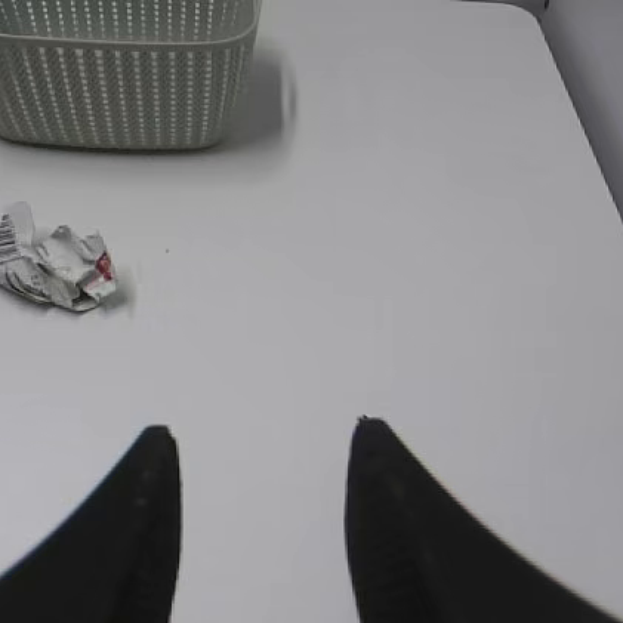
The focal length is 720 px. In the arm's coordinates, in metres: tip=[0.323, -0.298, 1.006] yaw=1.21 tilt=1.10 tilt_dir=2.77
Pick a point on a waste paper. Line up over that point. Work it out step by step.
Waste paper: pixel (46, 264)
Where the gripper would land: below the image
Gap right in the image ~ -0.117 m
Gap up in the image ~ 0.235 m
Image right, in the arm's axes = (cos(yaw), sin(yaw)) = (cos(1.21), sin(1.21)) = (0.353, 0.936)
Image up, in the arm's axes = (-sin(yaw), cos(yaw)) = (-0.936, 0.353)
Move = gap right * image right + gap up * image up = -0.117 * (0.353, 0.936) + 0.235 * (-0.936, 0.353) = (-0.261, -0.027) m
New position = tip + move = (0.323, -0.298) + (-0.261, -0.027) = (0.062, -0.325) m
Length of the move = sqrt((-0.261)**2 + (-0.027)**2) = 0.262 m
Already lined up (within 0.02 m)? 0.262 >= 0.02, so no
